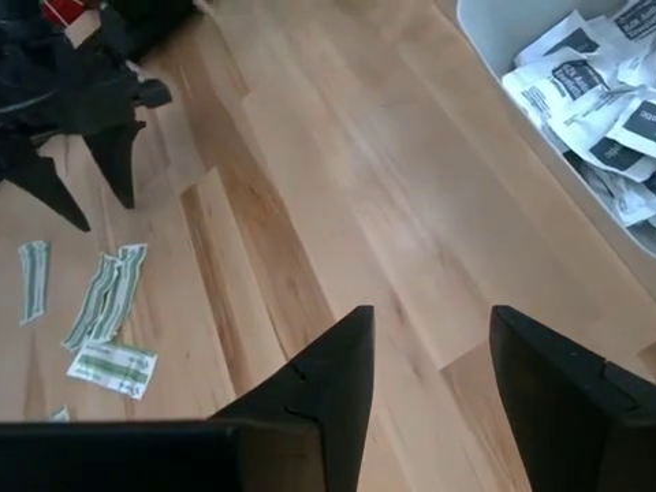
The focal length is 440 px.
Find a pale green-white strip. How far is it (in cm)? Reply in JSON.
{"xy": [119, 301], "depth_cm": 37.4}
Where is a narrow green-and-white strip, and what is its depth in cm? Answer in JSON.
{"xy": [34, 252], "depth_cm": 44.6}
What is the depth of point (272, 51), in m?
0.41
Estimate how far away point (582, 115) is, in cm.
22.8
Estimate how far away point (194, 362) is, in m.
0.32
